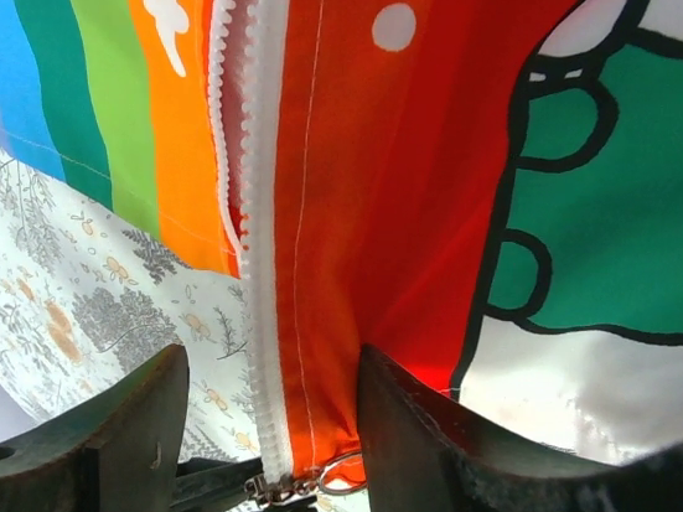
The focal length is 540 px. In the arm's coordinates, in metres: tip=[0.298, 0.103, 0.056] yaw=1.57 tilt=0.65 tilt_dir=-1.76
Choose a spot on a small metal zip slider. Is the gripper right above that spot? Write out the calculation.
Small metal zip slider: at (278, 487)
Going straight down, the gripper lands at: (350, 272)
Offset right in the picture ≈ 0.019 m (measured in the arm's xy plane; from this camera angle, the point appears left of the landing spot)
Offset up in the picture ≈ -0.020 m
Picture right, in the arm's axes = (cos(yaw), sin(yaw)) = (cos(1.57), sin(1.57)) = (0.001, 1.000)
Picture up, in the arm's axes = (-sin(yaw), cos(yaw)) = (-1.000, 0.001)
Move = offset right · picture right + offset up · picture up = 0.019 · (0.001, 1.000) + (-0.020) · (-1.000, 0.001) = (0.020, 0.019) m
Target = tip + move = (0.298, 0.103) + (0.020, 0.019) = (0.318, 0.122) m
Distance to move = √(0.020² + 0.019²) = 0.028 m
Lined up (within 0.02 m)? 0.028 ≥ 0.02, so no
